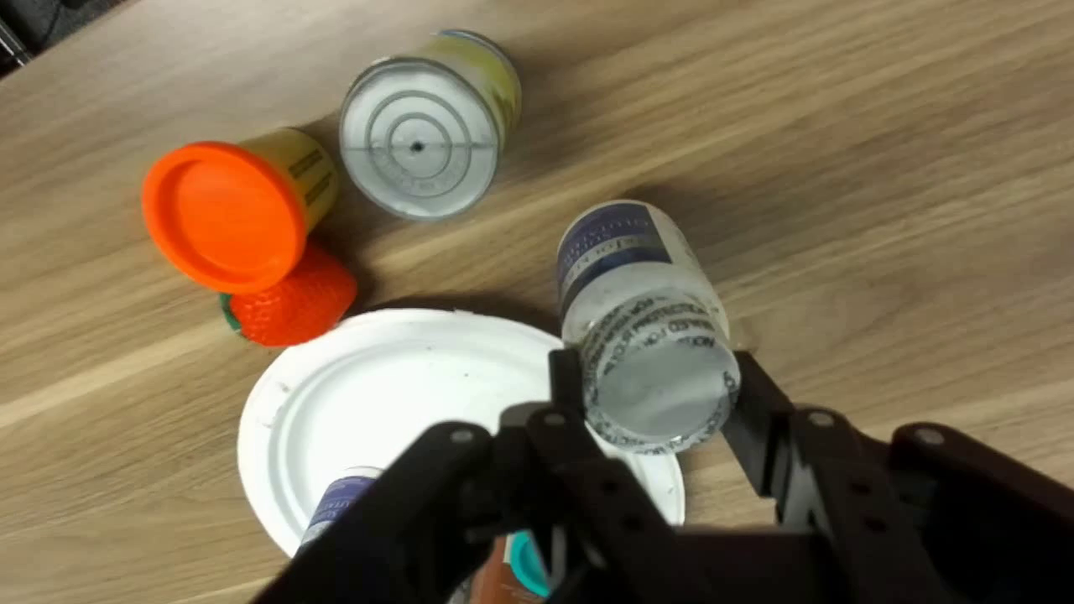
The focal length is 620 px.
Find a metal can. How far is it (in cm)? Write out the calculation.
Location: (430, 110)
Opposite edges: (352, 87), (501, 152)
Size in the image = sqrt((501 - 352)^2 + (152 - 87)^2) = 163 px
True size: about 4.3 cm
Distance from the camera = focal length * true size / size in the image = 620 * 4.3 / 163 = 16.4 cm
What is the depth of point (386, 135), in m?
0.169
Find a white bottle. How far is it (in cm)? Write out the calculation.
Location: (643, 315)
Opposite edges: (575, 347), (720, 303)
Size in the image = sqrt((720 - 575)^2 + (347 - 303)^2) = 152 px
True size: about 4.0 cm
Distance from the camera = focal length * true size / size in the image = 620 * 4.0 / 152 = 16.3 cm
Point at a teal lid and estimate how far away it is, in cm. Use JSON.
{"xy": [520, 554], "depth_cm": 26.7}
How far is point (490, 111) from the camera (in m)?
0.169
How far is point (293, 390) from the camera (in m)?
0.278
